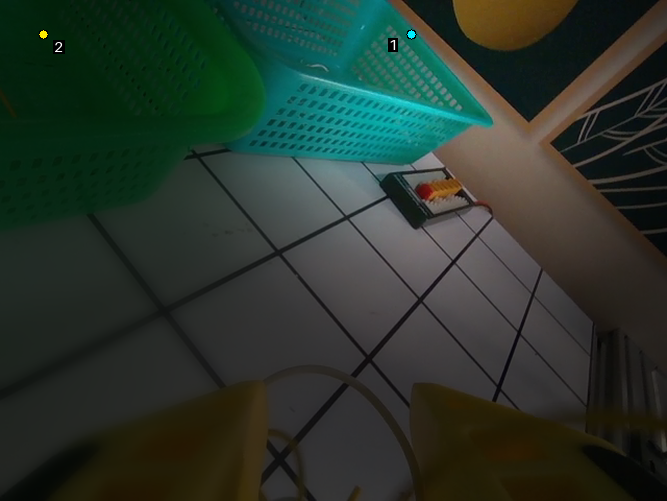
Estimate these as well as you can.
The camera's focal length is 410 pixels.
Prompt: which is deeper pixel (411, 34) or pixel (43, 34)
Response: pixel (411, 34)

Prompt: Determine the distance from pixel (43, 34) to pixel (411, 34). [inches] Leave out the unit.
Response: 16.5

